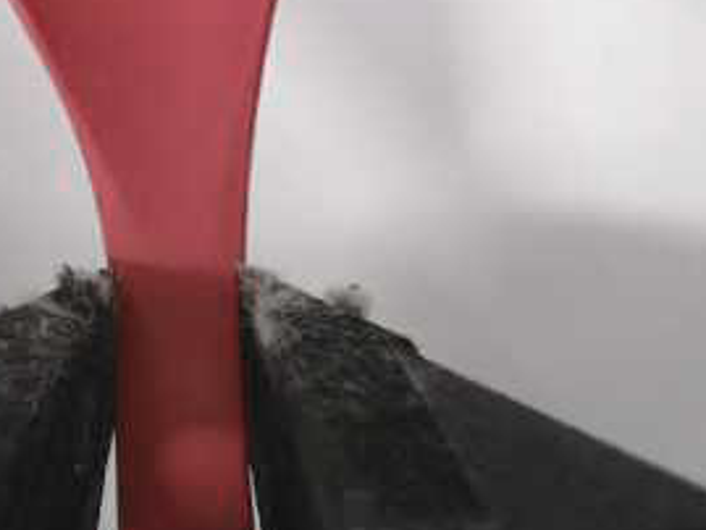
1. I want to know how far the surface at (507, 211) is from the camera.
8.9 inches.
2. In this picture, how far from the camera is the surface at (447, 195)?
9.1 inches.
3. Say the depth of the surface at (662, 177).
8.3 inches.
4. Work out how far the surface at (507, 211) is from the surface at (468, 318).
0.6 inches.
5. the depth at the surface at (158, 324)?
6.5 inches.
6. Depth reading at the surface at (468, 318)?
8.9 inches.
